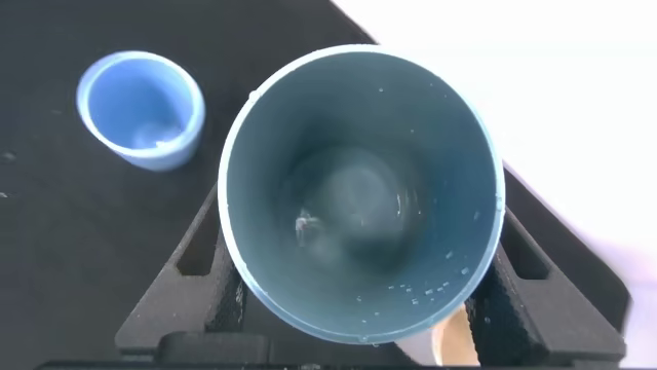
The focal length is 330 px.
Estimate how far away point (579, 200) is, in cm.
49.2
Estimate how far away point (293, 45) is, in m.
0.402
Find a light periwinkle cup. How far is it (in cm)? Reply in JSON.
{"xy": [140, 97], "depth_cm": 28.0}
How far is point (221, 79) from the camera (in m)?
0.363
